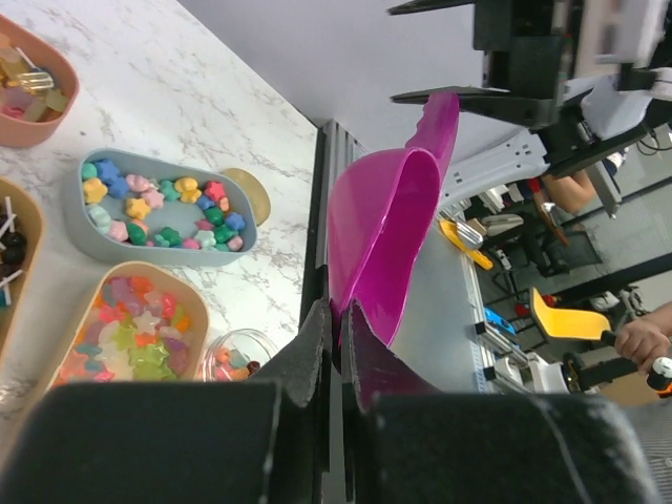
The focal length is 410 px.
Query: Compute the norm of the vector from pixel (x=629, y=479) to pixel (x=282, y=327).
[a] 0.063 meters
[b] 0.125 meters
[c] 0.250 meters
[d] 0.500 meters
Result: [d]
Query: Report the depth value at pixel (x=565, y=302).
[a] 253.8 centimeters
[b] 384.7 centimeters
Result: [b]
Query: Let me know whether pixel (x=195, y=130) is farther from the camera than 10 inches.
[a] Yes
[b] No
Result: [a]
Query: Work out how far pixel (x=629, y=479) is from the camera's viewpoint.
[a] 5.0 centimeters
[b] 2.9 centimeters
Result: [b]
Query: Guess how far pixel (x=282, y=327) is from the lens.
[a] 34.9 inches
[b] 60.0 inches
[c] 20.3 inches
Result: [c]
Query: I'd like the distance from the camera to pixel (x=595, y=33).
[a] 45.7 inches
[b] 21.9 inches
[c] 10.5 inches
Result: [c]
